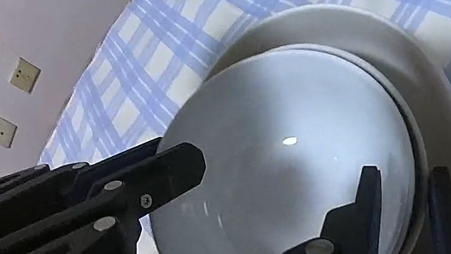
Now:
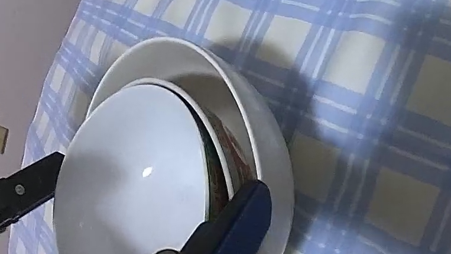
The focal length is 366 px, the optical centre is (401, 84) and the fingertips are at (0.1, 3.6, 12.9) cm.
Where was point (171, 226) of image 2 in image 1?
[307, 205]
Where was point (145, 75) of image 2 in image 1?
[308, 41]
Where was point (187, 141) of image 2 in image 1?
[353, 115]
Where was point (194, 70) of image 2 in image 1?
[365, 47]
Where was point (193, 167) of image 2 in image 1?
[354, 143]
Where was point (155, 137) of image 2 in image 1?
[310, 106]
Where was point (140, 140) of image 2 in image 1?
[289, 107]
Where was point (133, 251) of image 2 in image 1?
[251, 231]
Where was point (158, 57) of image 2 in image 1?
[321, 24]
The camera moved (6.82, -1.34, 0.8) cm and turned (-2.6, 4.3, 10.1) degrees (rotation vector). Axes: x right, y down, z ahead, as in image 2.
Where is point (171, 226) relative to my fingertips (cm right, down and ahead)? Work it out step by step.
Match in image 1: (307, 205)
Lens distortion: too large to triangulate
Depth by eye ~ 14.1 cm
Right of the camera ~ -11.1 cm
Down from the camera ~ 6.9 cm
From the fingertips = (right, down, depth) - fingertips = (-11.1, 6.9, 14.1) - (0.1, 3.6, 12.9) = (-11.2, 3.3, 1.2) cm
Between the fingers? no
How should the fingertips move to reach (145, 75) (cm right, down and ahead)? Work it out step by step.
Match in image 1: (308, 41)
Lens distortion: too large to triangulate
Depth by eye ~ 15.9 cm
Right of the camera ~ -13.6 cm
Down from the camera ~ -0.5 cm
From the fingertips = (right, down, depth) - fingertips = (-13.6, -0.5, 15.9) - (0.1, 3.6, 12.9) = (-13.7, -4.1, 3.0) cm
Between the fingers? no
